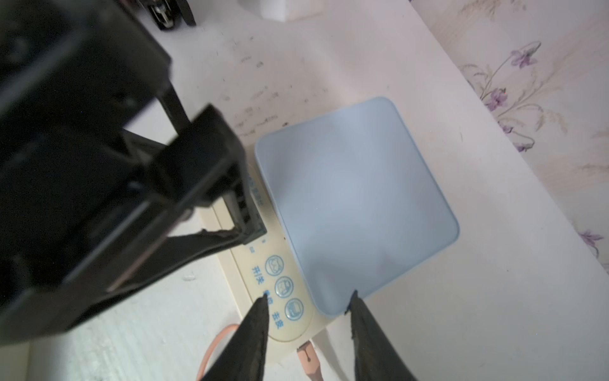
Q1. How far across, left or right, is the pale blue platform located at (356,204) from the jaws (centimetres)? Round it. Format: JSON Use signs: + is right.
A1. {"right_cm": 3}

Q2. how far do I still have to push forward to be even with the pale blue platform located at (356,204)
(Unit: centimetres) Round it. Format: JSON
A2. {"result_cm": 7}

